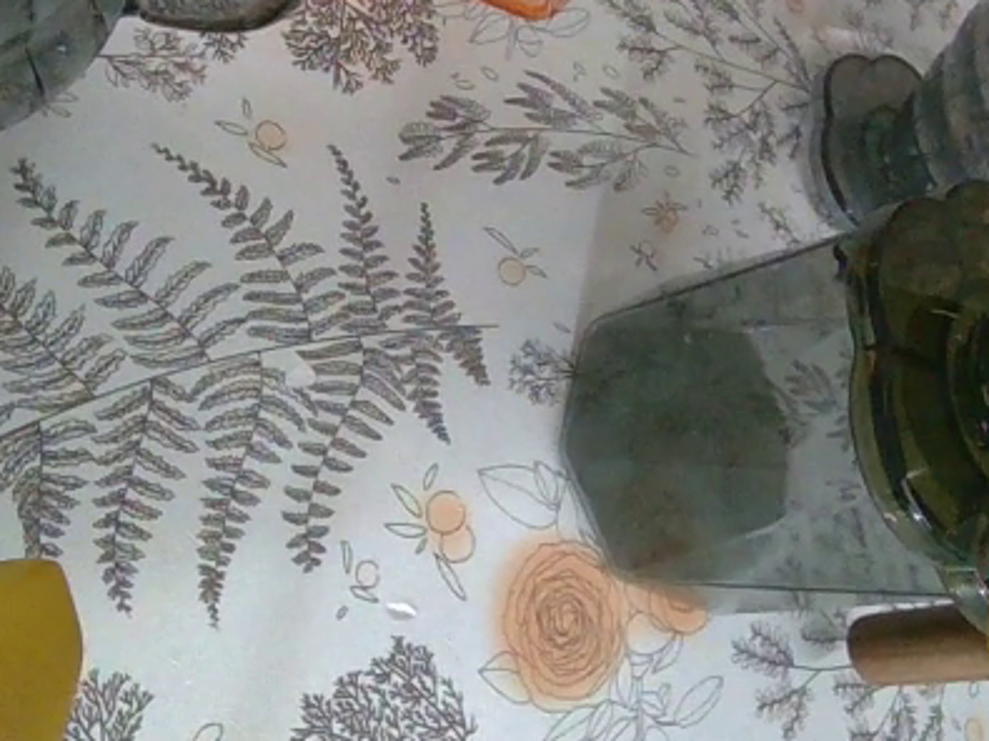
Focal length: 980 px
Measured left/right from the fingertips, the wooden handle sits 107 millimeters to the right.
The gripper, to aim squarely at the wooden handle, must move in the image down.
